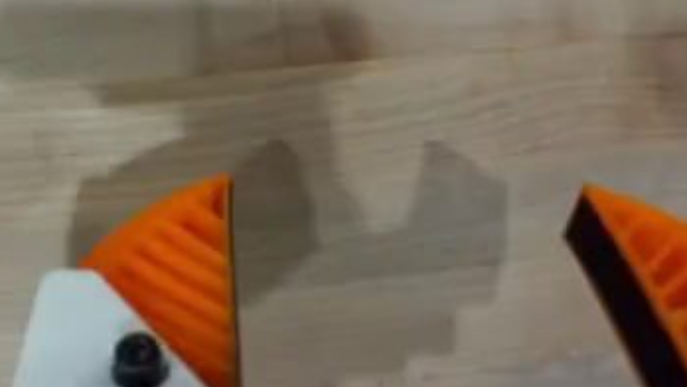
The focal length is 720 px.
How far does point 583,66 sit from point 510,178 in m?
0.052

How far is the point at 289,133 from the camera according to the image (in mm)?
270

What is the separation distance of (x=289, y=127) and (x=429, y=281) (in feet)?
0.285

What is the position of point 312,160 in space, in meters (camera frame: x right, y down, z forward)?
(-0.012, -0.012, 0.275)

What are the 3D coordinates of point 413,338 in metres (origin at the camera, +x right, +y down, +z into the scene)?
(0.028, 0.061, 0.307)

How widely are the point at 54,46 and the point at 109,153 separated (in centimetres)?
4.1

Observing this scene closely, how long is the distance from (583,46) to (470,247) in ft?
0.292

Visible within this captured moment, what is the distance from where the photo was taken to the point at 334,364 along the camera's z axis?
0.299 meters

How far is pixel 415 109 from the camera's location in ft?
0.927

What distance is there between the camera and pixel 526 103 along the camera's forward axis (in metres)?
0.295

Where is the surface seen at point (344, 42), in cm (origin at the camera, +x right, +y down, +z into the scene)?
(0.0, -5.6, 27.1)

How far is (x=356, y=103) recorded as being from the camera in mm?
276

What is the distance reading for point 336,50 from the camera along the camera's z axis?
0.889 feet

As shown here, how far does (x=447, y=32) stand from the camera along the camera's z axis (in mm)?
282

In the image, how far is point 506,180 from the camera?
299 mm

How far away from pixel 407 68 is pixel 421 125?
0.022 meters

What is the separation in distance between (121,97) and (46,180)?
0.131ft

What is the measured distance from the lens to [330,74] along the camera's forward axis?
27.1 cm
